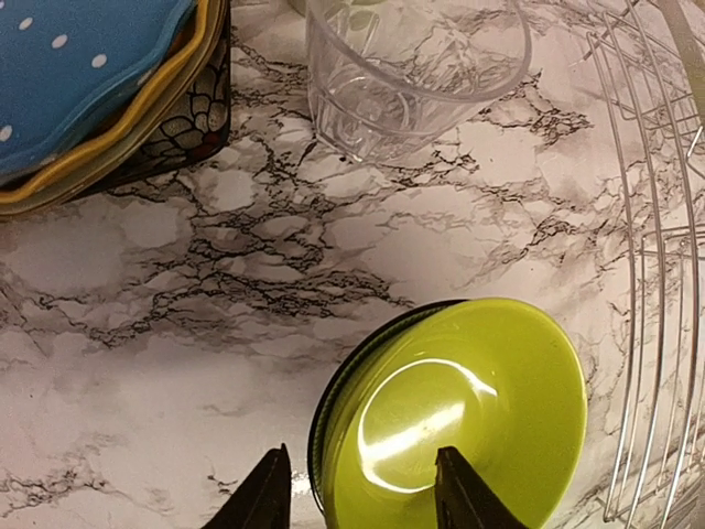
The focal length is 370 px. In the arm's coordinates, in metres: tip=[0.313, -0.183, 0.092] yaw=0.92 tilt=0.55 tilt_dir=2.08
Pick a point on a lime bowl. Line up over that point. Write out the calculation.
Lime bowl: pixel (478, 377)
Where the gripper would land: (323, 395)
Error right in the image: about 0.062 m
Error up in the image: about 0.012 m
Image right, in the arm's axes = (cos(yaw), sin(yaw)) = (cos(0.92), sin(0.92)) = (0.606, 0.796)
Image up, in the arm's axes = (-sin(yaw), cos(yaw)) = (-0.796, 0.606)
Move = error right * image right + error up * image up = 0.062 * (0.606, 0.796) + 0.012 * (-0.796, 0.606) = (0.028, 0.057) m
New position = tip + move = (0.313, -0.183) + (0.028, 0.057) = (0.341, -0.126) m
Length of the move = sqrt(0.028^2 + 0.057^2) = 0.064 m
Lined up before moving (within 0.02 m)? 0.064 >= 0.02, so no
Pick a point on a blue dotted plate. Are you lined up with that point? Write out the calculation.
Blue dotted plate: pixel (77, 57)
Where the gripper would land: (323, 395)
Error right in the image: about -0.111 m
Error up in the image: about 0.144 m
Image right, in the arm's axes = (cos(yaw), sin(yaw)) = (cos(0.92), sin(0.92)) = (0.606, 0.796)
Image up, in the arm's axes = (-sin(yaw), cos(yaw)) = (-0.796, 0.606)
Move = error right * image right + error up * image up = -0.111 * (0.606, 0.796) + 0.144 * (-0.796, 0.606) = (-0.182, -0.001) m
New position = tip + move = (0.313, -0.183) + (-0.182, -0.001) = (0.131, -0.184) m
Length of the move = sqrt((-0.182)^2 + (-0.001)^2) = 0.182 m
Lined up (within 0.02 m)? 0.182 >= 0.02, so no
